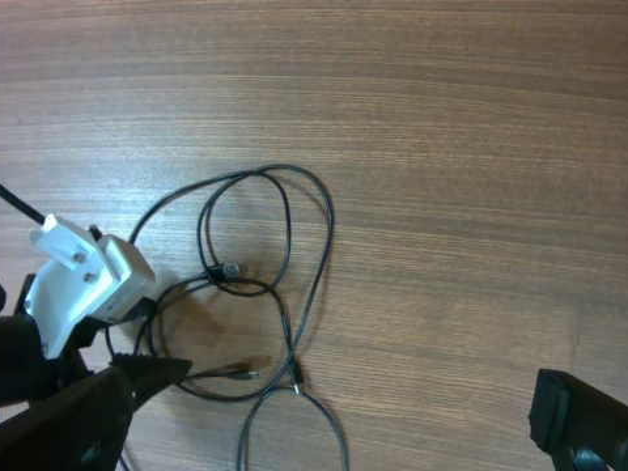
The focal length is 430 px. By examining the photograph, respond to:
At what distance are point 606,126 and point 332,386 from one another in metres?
0.304

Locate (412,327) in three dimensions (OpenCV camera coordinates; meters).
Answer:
(0.080, 0.075, 0.340)

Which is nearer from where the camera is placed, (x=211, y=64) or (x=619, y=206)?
(x=619, y=206)

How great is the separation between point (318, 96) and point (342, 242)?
133 millimetres

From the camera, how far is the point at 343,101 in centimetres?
37.2

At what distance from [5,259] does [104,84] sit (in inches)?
7.80

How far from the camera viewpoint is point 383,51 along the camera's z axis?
36.8 centimetres

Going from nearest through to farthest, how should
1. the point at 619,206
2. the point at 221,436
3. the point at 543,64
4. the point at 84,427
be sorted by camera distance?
the point at 84,427 → the point at 619,206 → the point at 543,64 → the point at 221,436

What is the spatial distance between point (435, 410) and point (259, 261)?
0.621ft

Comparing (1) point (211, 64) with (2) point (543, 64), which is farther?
(1) point (211, 64)

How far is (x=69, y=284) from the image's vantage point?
0.266 m

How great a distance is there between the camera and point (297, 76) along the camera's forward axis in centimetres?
38.4

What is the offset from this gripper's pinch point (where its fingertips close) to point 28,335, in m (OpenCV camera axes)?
(-0.179, 0.026, 0.172)

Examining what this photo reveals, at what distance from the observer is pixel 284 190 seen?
37.6 cm

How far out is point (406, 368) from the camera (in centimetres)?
33.8

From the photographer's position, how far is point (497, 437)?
318mm

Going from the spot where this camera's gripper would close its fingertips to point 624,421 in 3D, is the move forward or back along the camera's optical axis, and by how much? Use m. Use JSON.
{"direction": "back", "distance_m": 0.028}

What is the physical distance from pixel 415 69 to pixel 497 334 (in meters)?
0.231

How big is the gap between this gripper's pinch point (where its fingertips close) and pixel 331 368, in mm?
267

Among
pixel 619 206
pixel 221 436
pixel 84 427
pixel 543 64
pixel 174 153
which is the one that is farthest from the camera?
pixel 174 153

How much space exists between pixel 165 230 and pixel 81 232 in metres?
0.126

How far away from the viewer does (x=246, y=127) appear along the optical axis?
390mm

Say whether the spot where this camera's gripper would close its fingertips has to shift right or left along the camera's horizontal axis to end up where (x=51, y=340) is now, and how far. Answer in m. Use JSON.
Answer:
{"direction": "left", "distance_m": 0.164}

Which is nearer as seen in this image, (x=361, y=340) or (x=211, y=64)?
(x=361, y=340)

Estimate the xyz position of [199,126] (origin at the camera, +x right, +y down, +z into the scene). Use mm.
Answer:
(-106, -102, 400)

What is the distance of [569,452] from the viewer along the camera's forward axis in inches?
3.19

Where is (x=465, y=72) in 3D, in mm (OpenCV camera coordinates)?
(128, -138, 351)
